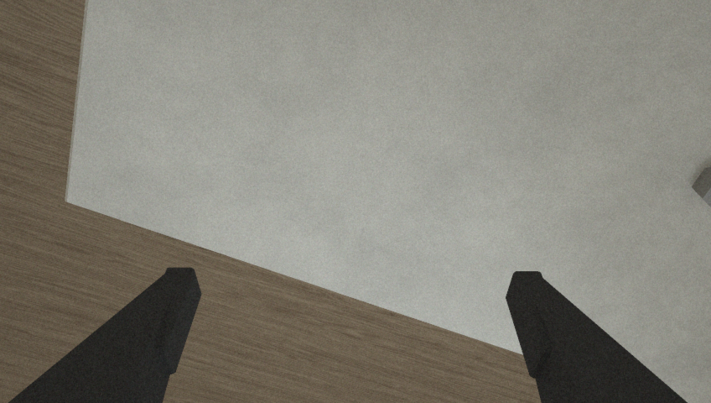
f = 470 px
<question>If you measured from the camera, how much farther would the surface at (670, 322) be than the surface at (177, 136)? Tell me briefly.</question>
<answer>Depth difference is 6.8 cm.</answer>
<question>If you measured from the camera, how much farther would the surface at (235, 350) be than the surface at (677, 61)? Tell me briefly.</question>
<answer>Depth difference is 138.9 cm.</answer>
<question>If you measured from the camera, how much farther would the surface at (110, 253) be than the surface at (710, 268)? Tell me briefly.</question>
<answer>Depth difference is 106.9 cm.</answer>
<question>Work out how far the surface at (647, 356) is from the camera's viewpoint. Tell me briefly.</question>
<answer>About 31.5 cm from the camera.</answer>
<question>how far away is the surface at (670, 322) from the surface at (177, 136)
Tell me briefly.</question>
<answer>Around 30.9 cm.</answer>
